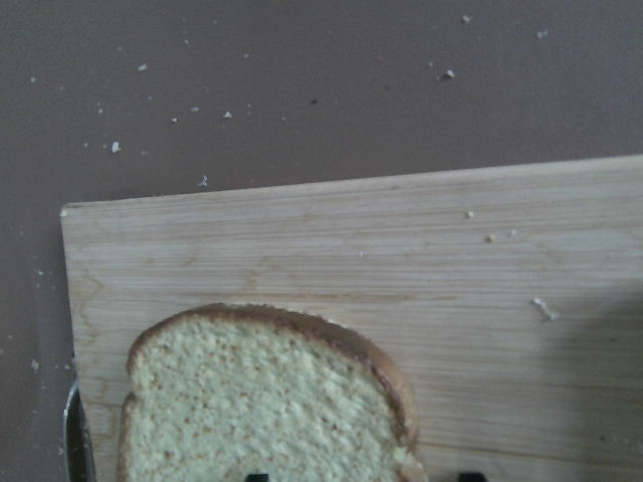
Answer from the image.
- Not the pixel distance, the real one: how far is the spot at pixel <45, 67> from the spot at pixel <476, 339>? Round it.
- 22 cm
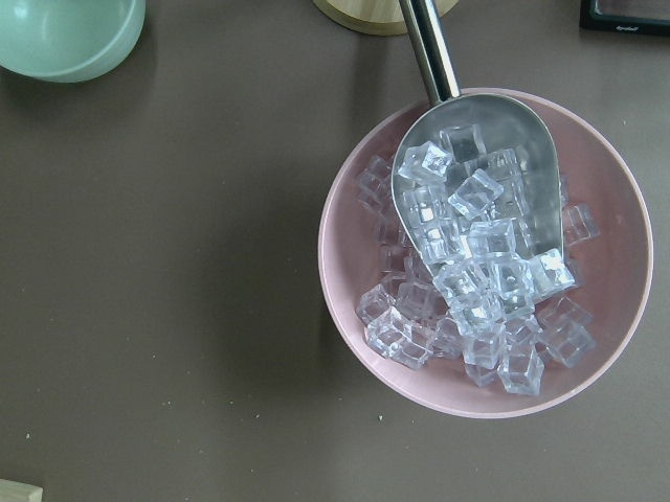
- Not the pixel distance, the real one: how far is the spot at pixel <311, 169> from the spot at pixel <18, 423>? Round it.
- 32 cm
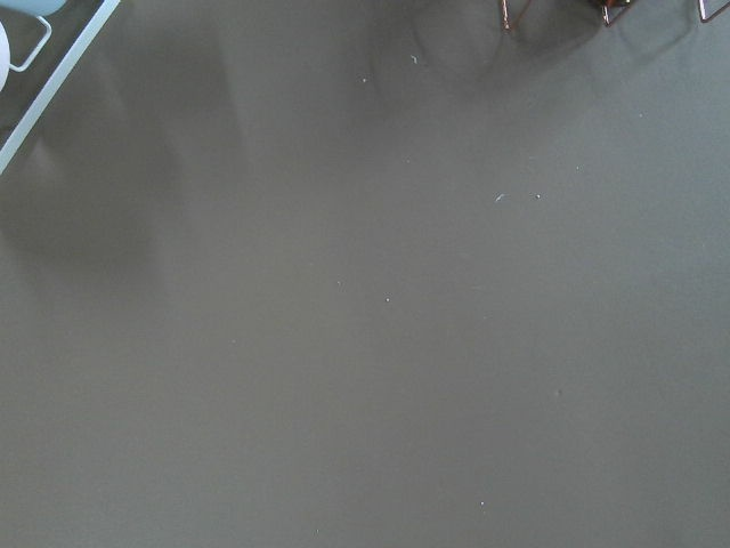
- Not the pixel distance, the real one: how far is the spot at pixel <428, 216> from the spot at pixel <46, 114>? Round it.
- 32 cm
